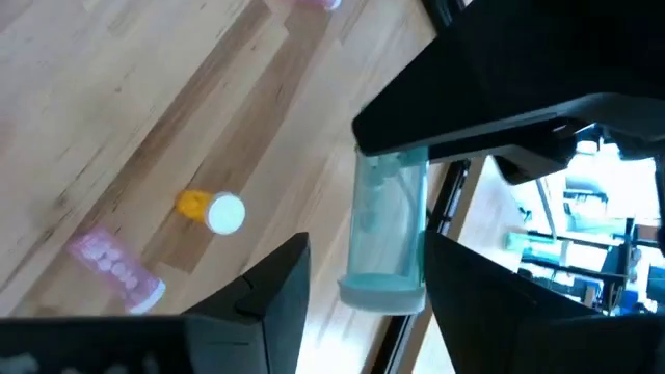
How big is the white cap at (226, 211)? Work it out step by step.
Actual size ≈ 2.7 cm
Edge pixels: (216, 233), (235, 195)
Size in the image = √((235 - 216)² + (233 - 195)²) = 42 px
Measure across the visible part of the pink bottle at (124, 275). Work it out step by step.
Actual size ≈ 6.4 cm
Edge pixels: (84, 235), (154, 305)
Size in the image = √((154 - 84)² + (305 - 235)²) = 99 px
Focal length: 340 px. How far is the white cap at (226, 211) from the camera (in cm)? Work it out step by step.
Distance from the camera = focal length × actual size / size in the image = 340 × 2.7 / 42 = 21.9 cm
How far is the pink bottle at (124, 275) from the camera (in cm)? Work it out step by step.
Distance from the camera = focal length × actual size / size in the image = 340 × 6.4 / 99 = 22.0 cm
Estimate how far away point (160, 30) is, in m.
0.237
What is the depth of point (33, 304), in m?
0.202
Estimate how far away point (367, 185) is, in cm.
11.9
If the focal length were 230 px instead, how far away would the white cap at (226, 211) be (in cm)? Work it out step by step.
Distance from the camera = focal length × actual size / size in the image = 230 × 2.7 / 42 = 14.8 cm
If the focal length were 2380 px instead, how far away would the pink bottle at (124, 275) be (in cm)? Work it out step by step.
Distance from the camera = focal length × actual size / size in the image = 2380 × 6.4 / 99 = 153.9 cm
